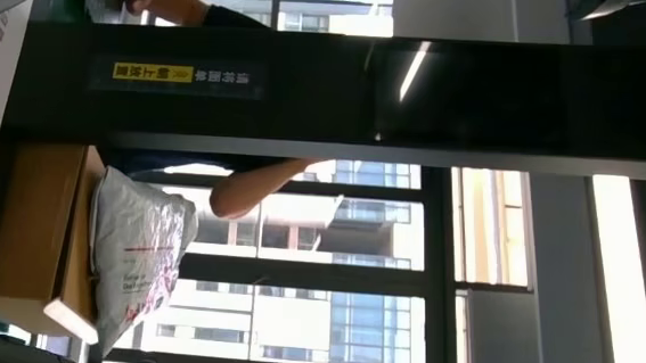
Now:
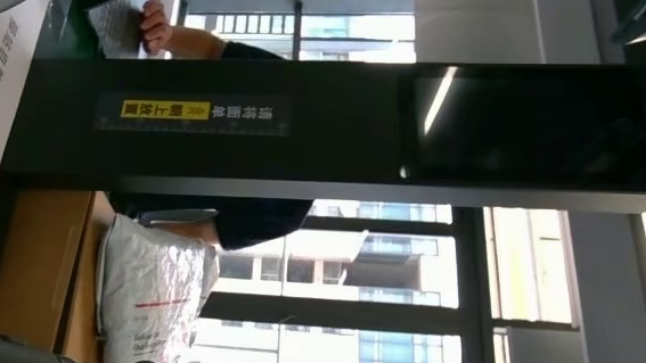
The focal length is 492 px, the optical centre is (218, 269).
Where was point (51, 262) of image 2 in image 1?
[50, 208]
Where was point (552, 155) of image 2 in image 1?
[486, 122]
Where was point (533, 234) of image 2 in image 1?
[498, 202]
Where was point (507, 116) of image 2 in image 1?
[451, 87]
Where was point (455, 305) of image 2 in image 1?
[421, 268]
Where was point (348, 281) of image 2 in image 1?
[321, 247]
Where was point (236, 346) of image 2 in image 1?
[211, 307]
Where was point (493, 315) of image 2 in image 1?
[457, 278]
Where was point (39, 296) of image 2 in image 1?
[40, 238]
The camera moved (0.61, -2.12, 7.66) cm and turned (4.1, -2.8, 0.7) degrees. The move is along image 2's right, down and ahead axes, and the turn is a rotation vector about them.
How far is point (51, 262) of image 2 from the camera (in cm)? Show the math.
In image 1: (50, 208)
Lens distortion: small
Corrected for the turn = (50, 208) rotated by (-4.1, 2.8, -0.7) degrees = (77, 246)
Shift in x = 77 − 51 = 26 px
Pixels from centre = 77 − 218 = -141 px
Depth = (focal length × move right − pixels from centre × move ahead) / shift = (492 × 0.61 − (-141) × 7.66) / 26 = (300.12 − (-1080.06)) / 26 = 1380.18 / 26 = 53.1 cm
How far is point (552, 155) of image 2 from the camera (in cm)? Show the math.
In image 1: (486, 122)
Lens distortion: small
Corrected for the turn = (486, 122) rotated by (-4.1, 2.8, -0.7) degrees = (511, 153)
Shift in x = 511 − 552 = -41 px
Pixels from centre = 511 − 218 = 293 px
Depth = (focal length × move right − pixels from centre × move ahead) / shift = (492 × 0.61 − 293 × 7.66) / (-41) = (300.12 − 2244.38) / (-41) = -1944.26 / (-41) = 47.4 cm
